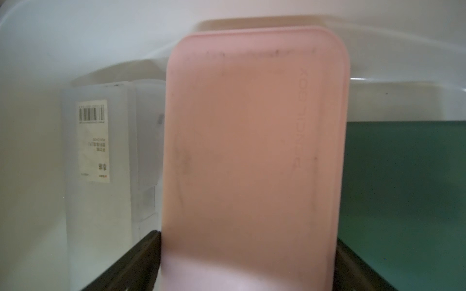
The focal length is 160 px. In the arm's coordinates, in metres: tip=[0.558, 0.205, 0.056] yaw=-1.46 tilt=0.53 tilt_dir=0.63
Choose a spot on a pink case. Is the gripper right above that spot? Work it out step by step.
Pink case: pixel (251, 138)
Spot straight below the gripper: (237, 239)
Gap right in the image ≈ 0.010 m
Gap up in the image ≈ 0.054 m
Image right, in the arm's axes = (cos(yaw), sin(yaw)) = (cos(-1.46), sin(-1.46)) = (0.111, -0.994)
Image up, in the arm's axes = (-sin(yaw), cos(yaw)) = (0.994, 0.111)
Move = gap right × image right + gap up × image up = 0.010 × (0.111, -0.994) + 0.054 × (0.994, 0.111) = (0.055, -0.004) m
New position = tip + move = (0.558, 0.205) + (0.055, -0.004) = (0.613, 0.201) m
Length of the move = √(0.055² + (-0.004)²) = 0.055 m
Lined up (within 0.02 m)? 0.055 ≥ 0.02, so no
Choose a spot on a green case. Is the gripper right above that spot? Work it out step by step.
Green case: pixel (403, 189)
Spot straight below the gripper: (237, 239)
Gap right in the image ≈ 0.088 m
Gap up in the image ≈ 0.029 m
Image right, in the arm's axes = (cos(yaw), sin(yaw)) = (cos(-1.46), sin(-1.46)) = (0.111, -0.994)
Image up, in the arm's axes = (-sin(yaw), cos(yaw)) = (0.994, 0.111)
Move = gap right × image right + gap up × image up = 0.088 × (0.111, -0.994) + 0.029 × (0.994, 0.111) = (0.039, -0.084) m
New position = tip + move = (0.558, 0.205) + (0.039, -0.084) = (0.597, 0.121) m
Length of the move = √(0.039² + (-0.084)²) = 0.093 m
Lined up (within 0.02 m)? 0.093 ≥ 0.02, so no
